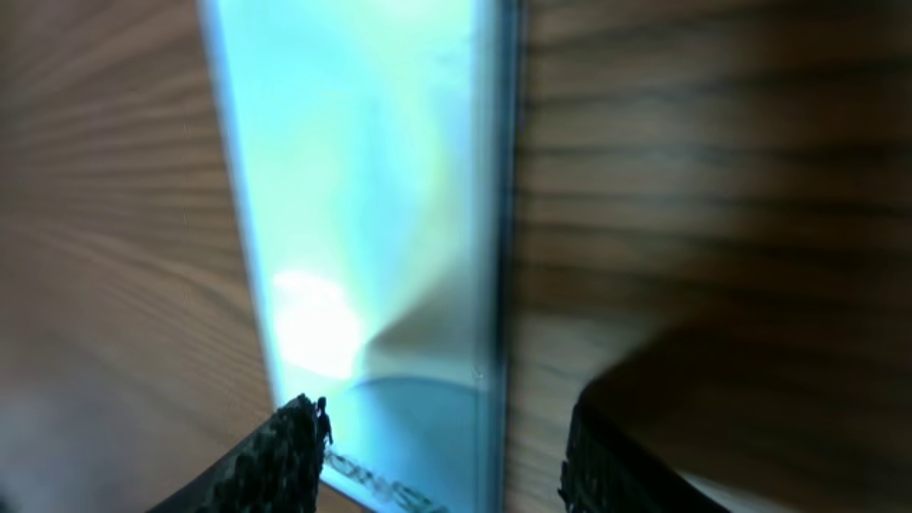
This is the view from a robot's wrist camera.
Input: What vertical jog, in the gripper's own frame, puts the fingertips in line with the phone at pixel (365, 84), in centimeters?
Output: up by 6.3
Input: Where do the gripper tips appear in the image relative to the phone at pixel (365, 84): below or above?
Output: below
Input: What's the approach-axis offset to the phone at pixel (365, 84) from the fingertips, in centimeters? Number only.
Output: 3.0
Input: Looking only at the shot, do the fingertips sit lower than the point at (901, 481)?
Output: no
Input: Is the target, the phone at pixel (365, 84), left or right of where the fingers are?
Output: left
